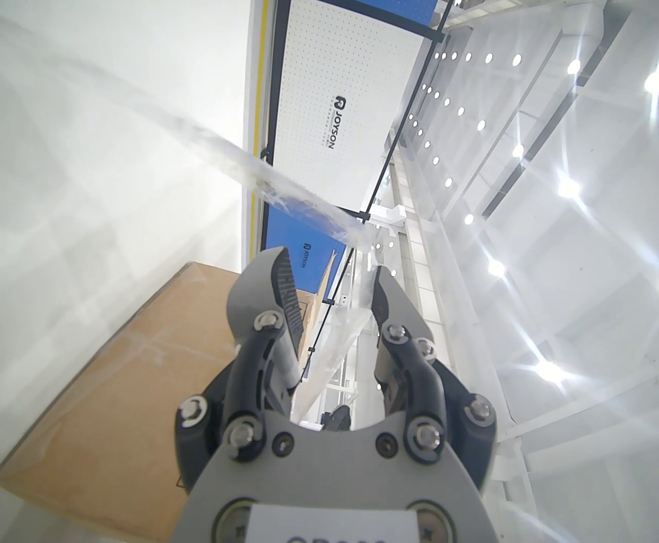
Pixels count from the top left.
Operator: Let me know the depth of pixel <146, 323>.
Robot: 21.4 centimetres.
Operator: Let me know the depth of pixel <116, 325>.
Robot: 20.1 centimetres.
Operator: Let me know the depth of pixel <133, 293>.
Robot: 21.4 centimetres.
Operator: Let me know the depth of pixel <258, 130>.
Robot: 207.5 centimetres.
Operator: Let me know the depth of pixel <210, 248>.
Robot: 34.5 centimetres.
